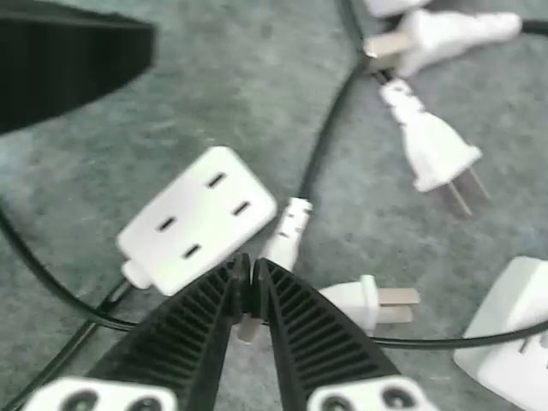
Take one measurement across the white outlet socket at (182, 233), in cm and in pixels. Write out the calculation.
Real size ≈ 6.0 cm
Endpoints: (129, 279), (252, 174)
Apparent size = √((252 - 129)² + (279 - 174)²) = 162 px
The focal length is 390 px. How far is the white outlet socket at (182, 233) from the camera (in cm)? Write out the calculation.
Distance = focal length · real size / apparent size = 390 · 6.0 / 162 = 14.4 cm
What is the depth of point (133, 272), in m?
0.14
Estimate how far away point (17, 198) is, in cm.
15.2
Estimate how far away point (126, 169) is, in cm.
15.1
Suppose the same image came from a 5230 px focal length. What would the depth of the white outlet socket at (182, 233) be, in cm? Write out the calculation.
Distance = focal length · real size / apparent size = 5230 · 6.0 / 162 = 193.7 cm
